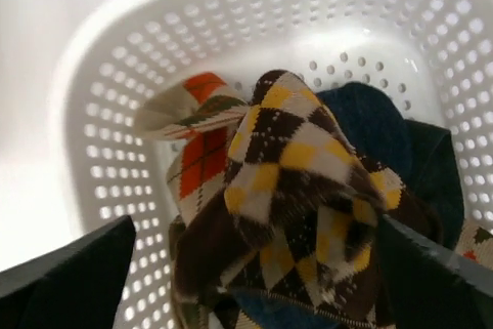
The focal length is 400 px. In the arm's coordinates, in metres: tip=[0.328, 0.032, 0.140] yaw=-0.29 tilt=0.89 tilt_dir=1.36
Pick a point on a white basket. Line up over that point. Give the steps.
White basket: at (399, 6)
Where the gripper would land: (259, 216)
Gap right in the image ≈ 0.077 m
Gap up in the image ≈ 0.118 m
Image right, in the arm's axes = (cos(yaw), sin(yaw)) = (cos(-0.29), sin(-0.29)) = (0.958, -0.286)
Image up, in the arm's axes = (-sin(yaw), cos(yaw)) = (0.286, 0.958)
Move = gap right × image right + gap up × image up = 0.077 × (0.958, -0.286) + 0.118 × (0.286, 0.958) = (0.108, 0.091) m
Target = tip + move = (0.328, 0.032) + (0.108, 0.091) = (0.436, 0.123) m
Distance to move = √(0.108² + 0.091²) = 0.141 m
Already lined up (within 0.02 m)? 0.141 ≥ 0.02, so no
